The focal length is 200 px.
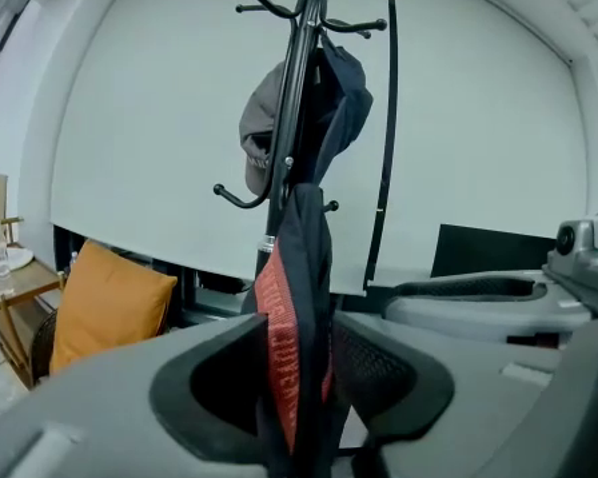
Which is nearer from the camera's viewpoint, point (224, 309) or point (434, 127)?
point (434, 127)

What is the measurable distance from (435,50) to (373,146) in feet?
1.973

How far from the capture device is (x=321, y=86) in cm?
27.1

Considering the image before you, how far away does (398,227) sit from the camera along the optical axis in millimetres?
670

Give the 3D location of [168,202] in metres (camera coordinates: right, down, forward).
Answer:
(-0.486, -0.128, 0.671)

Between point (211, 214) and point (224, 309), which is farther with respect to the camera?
point (224, 309)

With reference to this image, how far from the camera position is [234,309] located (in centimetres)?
107.4

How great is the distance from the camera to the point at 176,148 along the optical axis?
64.0cm

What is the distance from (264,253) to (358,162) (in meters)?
0.506

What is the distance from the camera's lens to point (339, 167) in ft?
2.101

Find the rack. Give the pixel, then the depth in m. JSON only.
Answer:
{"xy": [302, 64], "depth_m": 0.240}

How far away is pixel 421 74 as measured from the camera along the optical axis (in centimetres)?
57.0

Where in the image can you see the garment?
(294, 321)

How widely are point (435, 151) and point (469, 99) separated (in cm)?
34.1

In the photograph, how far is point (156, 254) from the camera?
2.309 ft

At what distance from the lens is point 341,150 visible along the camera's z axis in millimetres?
270

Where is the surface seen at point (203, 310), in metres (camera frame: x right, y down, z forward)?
(-0.502, 0.383, 0.997)

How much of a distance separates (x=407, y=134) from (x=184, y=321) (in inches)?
49.20

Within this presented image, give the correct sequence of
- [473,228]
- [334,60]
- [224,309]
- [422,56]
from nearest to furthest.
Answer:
1. [334,60]
2. [473,228]
3. [422,56]
4. [224,309]
